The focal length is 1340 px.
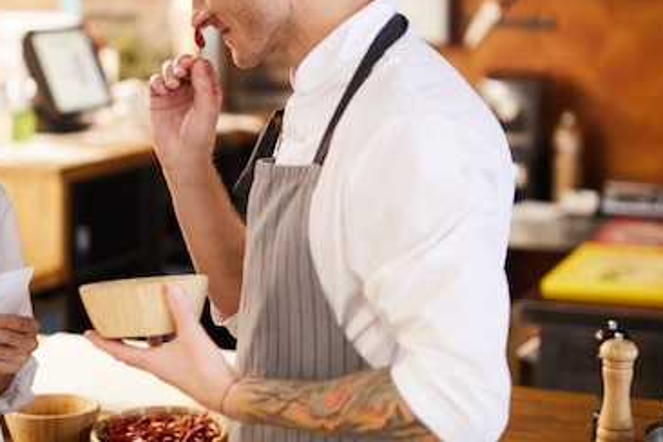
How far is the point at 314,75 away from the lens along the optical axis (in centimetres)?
171

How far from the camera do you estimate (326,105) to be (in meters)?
1.72

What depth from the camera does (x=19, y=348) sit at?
2021mm

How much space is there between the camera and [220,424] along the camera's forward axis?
2.32 metres

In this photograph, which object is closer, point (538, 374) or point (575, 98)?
point (538, 374)

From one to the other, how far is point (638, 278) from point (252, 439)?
2.59m

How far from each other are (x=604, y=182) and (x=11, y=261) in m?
4.21

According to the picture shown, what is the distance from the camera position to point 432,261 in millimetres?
1465

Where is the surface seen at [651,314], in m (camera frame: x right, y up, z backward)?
(0.91, -0.26, -3.86)

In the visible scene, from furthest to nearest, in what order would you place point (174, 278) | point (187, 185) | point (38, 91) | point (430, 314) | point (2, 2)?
1. point (2, 2)
2. point (38, 91)
3. point (187, 185)
4. point (174, 278)
5. point (430, 314)

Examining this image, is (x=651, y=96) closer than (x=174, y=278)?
No

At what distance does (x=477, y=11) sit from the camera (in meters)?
6.21

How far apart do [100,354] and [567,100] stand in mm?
3657

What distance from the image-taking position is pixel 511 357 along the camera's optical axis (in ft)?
15.1

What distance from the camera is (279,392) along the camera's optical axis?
1612mm

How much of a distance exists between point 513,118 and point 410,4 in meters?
0.75

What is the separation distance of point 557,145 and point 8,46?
3249 mm

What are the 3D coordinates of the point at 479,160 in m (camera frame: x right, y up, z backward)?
(0.17, 0.07, -1.53)

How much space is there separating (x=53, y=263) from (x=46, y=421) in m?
2.44

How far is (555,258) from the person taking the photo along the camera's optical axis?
6.09 m

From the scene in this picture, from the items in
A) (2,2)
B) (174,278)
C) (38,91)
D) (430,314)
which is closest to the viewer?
(430,314)

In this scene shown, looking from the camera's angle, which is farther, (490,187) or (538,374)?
(538,374)

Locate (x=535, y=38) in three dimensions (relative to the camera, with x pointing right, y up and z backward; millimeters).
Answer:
(929, 832, -6142)
